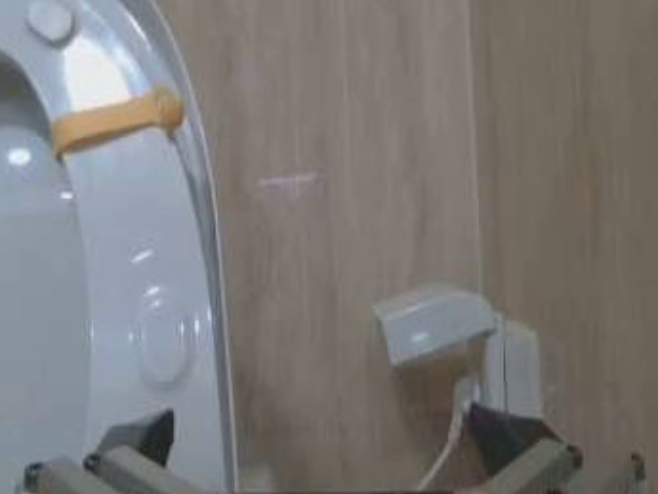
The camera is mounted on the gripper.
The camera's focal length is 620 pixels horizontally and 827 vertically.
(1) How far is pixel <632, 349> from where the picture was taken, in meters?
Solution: Roughly 0.490 meters.
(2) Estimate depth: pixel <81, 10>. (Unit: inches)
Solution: Roughly 18.1 inches.
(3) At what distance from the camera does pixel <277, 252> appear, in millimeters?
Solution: Roughly 741 millimeters.
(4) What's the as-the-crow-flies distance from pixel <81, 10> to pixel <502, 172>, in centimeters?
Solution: Roughly 48.2 centimeters.
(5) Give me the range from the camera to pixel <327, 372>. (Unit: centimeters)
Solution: Roughly 73.8 centimeters.
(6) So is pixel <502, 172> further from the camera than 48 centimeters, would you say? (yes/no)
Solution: Yes.
